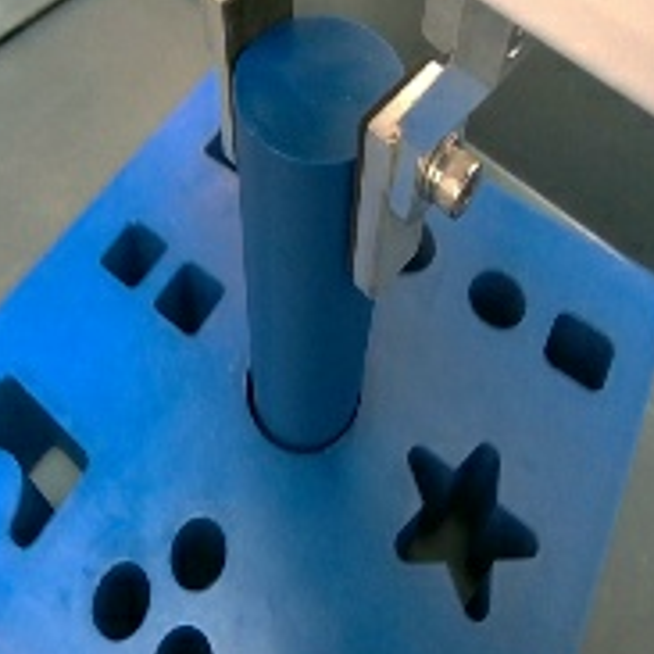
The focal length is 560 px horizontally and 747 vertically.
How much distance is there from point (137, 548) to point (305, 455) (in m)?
0.06

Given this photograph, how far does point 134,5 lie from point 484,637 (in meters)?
0.38

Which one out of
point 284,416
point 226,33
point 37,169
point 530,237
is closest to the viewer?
point 226,33

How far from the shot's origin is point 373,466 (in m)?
0.20

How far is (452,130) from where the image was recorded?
0.11 m

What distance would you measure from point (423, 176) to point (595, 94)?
0.22 m

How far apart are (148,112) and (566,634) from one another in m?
0.31

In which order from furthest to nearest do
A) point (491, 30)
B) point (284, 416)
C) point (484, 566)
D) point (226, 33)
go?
point (484, 566), point (284, 416), point (226, 33), point (491, 30)

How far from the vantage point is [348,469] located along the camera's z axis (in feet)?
0.64

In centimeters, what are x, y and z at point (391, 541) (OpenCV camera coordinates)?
(2.1, 5.3, 18.6)

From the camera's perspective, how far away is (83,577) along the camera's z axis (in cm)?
17.8

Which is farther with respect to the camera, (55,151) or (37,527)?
(55,151)

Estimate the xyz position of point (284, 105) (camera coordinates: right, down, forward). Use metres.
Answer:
(-0.010, -0.037, 0.121)

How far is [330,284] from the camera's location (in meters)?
0.14

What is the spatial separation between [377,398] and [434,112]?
4.47 inches

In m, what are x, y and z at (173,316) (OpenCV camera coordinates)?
(-0.067, -0.004, 0.240)

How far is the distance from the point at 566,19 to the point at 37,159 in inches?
13.21

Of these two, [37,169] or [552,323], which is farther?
[37,169]

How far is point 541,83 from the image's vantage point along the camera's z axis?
29.8cm

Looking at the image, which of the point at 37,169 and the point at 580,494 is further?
the point at 37,169

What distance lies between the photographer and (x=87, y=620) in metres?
0.17

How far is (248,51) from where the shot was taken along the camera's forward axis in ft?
0.42

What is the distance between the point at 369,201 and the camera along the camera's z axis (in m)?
0.12
